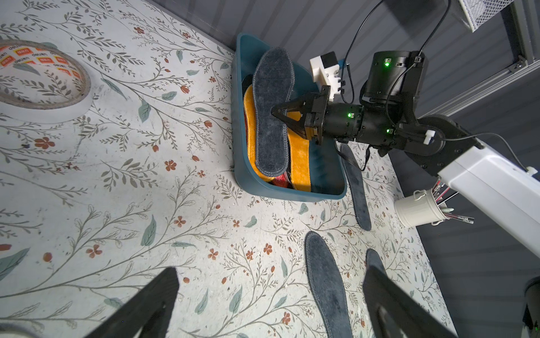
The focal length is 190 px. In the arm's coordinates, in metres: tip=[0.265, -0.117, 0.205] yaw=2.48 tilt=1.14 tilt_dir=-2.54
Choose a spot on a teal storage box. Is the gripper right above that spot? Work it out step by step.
Teal storage box: at (329, 187)
Going straight down, the gripper lands at: (183, 290)
Offset right in the picture ≈ 0.252 m
Offset up in the picture ≈ 0.186 m
Picture right, in the arm's axes = (cos(yaw), sin(yaw)) = (cos(2.48), sin(2.48)) = (-0.789, 0.614)
Picture up, in the arm's axes = (-sin(yaw), cos(yaw)) = (-0.614, -0.789)
Move = offset right * picture right + offset up * picture up = 0.252 * (-0.789, 0.614) + 0.186 * (-0.614, -0.789) = (-0.313, 0.008) m
Goal = tip + move = (0.265, -0.117) + (-0.313, 0.008) = (-0.048, -0.109) m
Length of the move = sqrt((-0.313)^2 + 0.008^2) = 0.313 m
Lined up (within 0.02 m)? 0.313 >= 0.02, so no
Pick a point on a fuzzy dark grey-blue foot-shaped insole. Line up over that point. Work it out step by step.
Fuzzy dark grey-blue foot-shaped insole: at (274, 72)
Going straight down, the gripper lands at: (183, 290)
Offset right in the picture ≈ 0.066 m
Offset up in the picture ≈ 0.343 m
Picture right, in the arm's axes = (cos(yaw), sin(yaw)) = (cos(2.48), sin(2.48)) = (-0.789, 0.614)
Picture up, in the arm's axes = (-sin(yaw), cos(yaw)) = (-0.614, -0.789)
Move = offset right * picture right + offset up * picture up = 0.066 * (-0.789, 0.614) + 0.343 * (-0.614, -0.789) = (-0.263, -0.230) m
Goal = tip + move = (0.265, -0.117) + (-0.263, -0.230) = (0.002, -0.347) m
Length of the move = sqrt((-0.263)^2 + (-0.230)^2) = 0.349 m
Lined up to begin with (within 0.02 m)? 0.349 >= 0.02, so no
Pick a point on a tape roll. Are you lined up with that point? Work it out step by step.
Tape roll: at (47, 92)
Going straight down, the gripper lands at: (183, 290)
Offset right in the picture ≈ -0.206 m
Offset up in the picture ≈ 0.190 m
Picture right, in the arm's axes = (cos(yaw), sin(yaw)) = (cos(2.48), sin(2.48)) = (-0.789, 0.614)
Picture up, in the arm's axes = (-sin(yaw), cos(yaw)) = (-0.614, -0.789)
Move = offset right * picture right + offset up * picture up = -0.206 * (-0.789, 0.614) + 0.190 * (-0.614, -0.789) = (0.046, -0.276) m
Goal = tip + move = (0.265, -0.117) + (0.046, -0.276) = (0.311, -0.393) m
Length of the move = sqrt(0.046^2 + (-0.276)^2) = 0.280 m
Lined up (within 0.02 m)? 0.280 >= 0.02, so no
